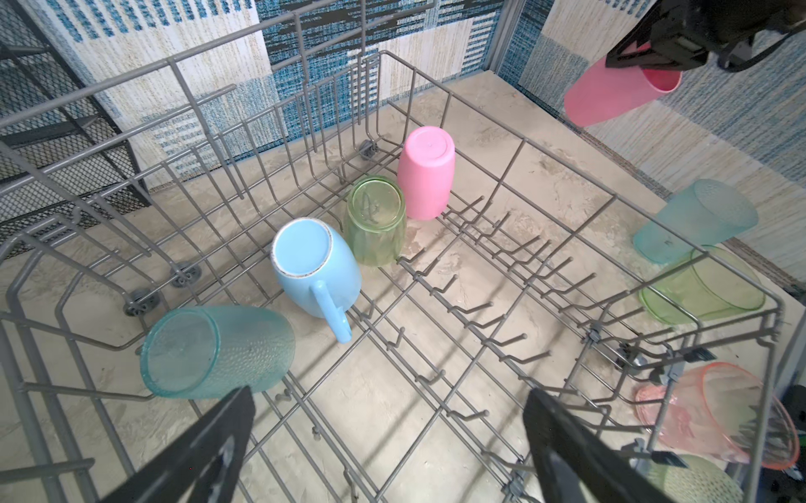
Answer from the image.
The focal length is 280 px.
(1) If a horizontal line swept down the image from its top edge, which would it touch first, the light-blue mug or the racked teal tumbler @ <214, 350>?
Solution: the light-blue mug
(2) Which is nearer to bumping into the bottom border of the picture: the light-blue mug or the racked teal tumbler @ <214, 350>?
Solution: the racked teal tumbler
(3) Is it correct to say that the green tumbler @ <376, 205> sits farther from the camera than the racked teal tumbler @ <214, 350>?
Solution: yes
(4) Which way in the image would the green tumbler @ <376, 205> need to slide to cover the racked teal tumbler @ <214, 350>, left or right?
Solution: left
